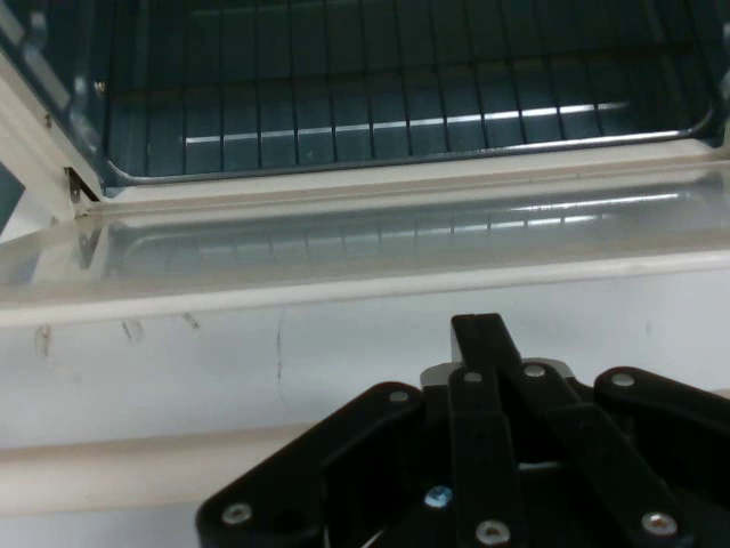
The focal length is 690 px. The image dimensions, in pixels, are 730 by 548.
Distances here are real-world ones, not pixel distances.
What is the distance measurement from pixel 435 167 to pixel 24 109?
0.752 ft

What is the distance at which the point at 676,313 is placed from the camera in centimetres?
43.3

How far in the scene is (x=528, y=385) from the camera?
0.143 m

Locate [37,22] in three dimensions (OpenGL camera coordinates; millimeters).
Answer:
(-169, 129, -358)

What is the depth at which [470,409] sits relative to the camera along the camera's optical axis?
0.130 meters

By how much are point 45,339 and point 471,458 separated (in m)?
0.410

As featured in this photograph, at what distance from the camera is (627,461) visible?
0.351 ft

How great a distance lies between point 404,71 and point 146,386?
270 millimetres

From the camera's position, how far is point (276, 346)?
44.1 cm

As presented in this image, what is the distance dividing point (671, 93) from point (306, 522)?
1.391 feet

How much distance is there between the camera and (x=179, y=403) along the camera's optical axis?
42.8cm

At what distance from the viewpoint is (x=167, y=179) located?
44.8cm

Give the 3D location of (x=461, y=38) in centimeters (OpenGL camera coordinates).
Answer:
(6.6, 16.2, -47.9)

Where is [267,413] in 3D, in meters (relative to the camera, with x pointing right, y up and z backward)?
(-0.060, -0.086, -0.422)

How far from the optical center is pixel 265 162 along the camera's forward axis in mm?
466

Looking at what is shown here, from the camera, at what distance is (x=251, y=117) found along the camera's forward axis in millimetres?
477

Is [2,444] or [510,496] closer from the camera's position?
[510,496]

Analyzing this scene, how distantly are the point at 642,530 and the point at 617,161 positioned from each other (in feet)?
1.226

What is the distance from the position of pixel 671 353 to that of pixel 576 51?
20.7 cm
